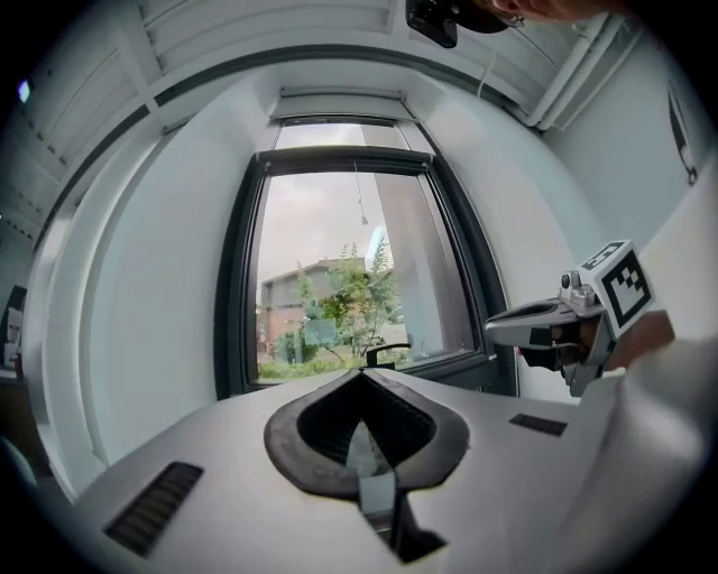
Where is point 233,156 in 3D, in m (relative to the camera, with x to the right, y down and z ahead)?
(-0.390, -0.402, 0.367)

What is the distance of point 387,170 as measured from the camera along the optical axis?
61.0 centimetres

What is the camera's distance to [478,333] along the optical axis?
1.444 ft

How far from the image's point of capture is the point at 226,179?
1.153ft

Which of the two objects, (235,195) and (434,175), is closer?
(235,195)

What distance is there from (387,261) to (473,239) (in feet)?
0.987

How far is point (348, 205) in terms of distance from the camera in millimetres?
569

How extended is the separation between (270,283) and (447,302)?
1.811ft

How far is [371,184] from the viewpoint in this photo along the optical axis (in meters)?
0.608

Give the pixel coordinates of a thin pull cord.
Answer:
[362,206]

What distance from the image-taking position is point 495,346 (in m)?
0.417

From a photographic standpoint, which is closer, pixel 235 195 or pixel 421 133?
pixel 235 195

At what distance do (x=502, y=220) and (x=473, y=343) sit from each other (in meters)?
0.384

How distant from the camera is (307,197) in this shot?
22.13 inches

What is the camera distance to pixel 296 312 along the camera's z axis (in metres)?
0.458

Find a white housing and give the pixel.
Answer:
[341,109]

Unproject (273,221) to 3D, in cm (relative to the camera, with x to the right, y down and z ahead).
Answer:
(-30.5, -22.9, 52.5)

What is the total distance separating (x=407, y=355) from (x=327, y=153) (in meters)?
0.772
